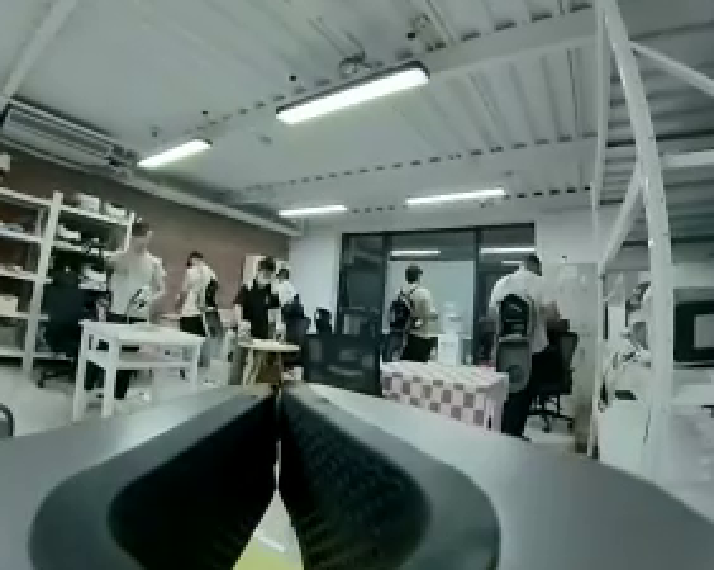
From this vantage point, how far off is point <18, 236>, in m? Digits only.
2.958
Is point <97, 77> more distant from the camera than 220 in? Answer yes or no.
No
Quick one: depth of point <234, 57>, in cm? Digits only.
244.7
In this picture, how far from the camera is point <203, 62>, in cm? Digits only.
248.6
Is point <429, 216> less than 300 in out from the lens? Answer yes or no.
Yes
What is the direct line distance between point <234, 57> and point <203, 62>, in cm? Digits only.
27.7
